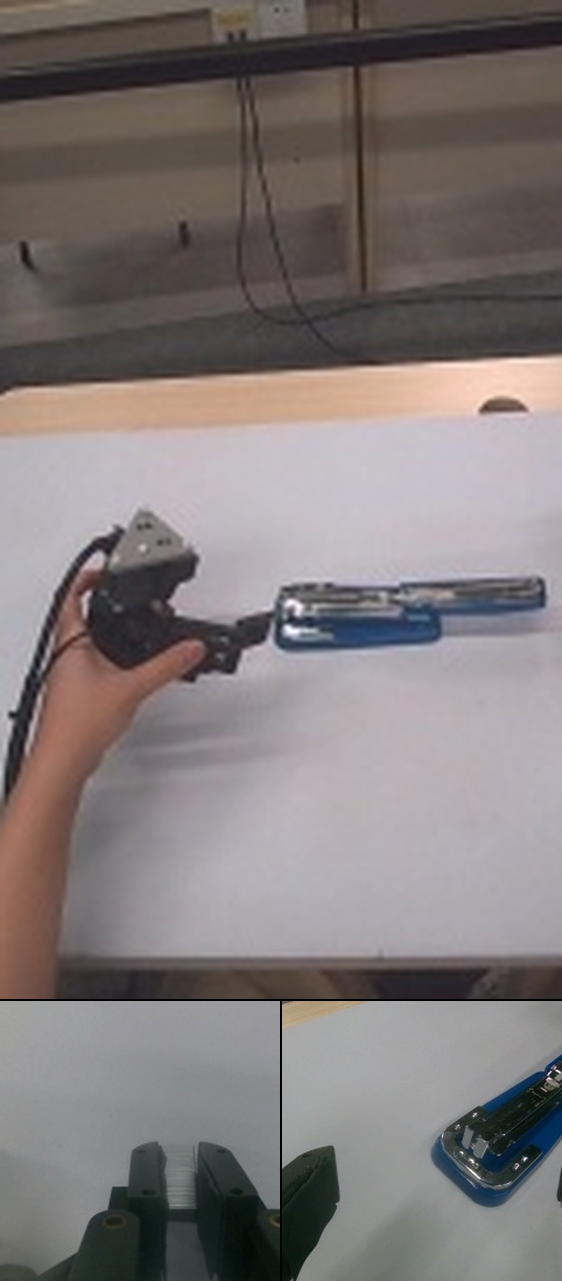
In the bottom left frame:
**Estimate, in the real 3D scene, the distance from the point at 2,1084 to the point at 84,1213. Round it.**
About 7 cm apart.

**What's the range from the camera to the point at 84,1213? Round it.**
Looks like 11 cm.

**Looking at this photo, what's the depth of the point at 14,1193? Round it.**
The point at 14,1193 sits about 11 cm away.

